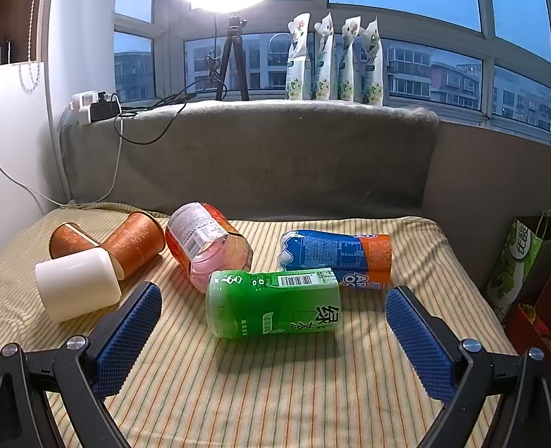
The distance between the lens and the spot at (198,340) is 24.3 centimeters.
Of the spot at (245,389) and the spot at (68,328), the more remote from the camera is the spot at (68,328).
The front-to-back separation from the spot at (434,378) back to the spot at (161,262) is 29.5 centimeters.
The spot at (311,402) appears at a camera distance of 18.3 centimeters.
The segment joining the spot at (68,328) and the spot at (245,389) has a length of 21.5 centimeters.
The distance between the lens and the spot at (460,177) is 44.6 centimeters.
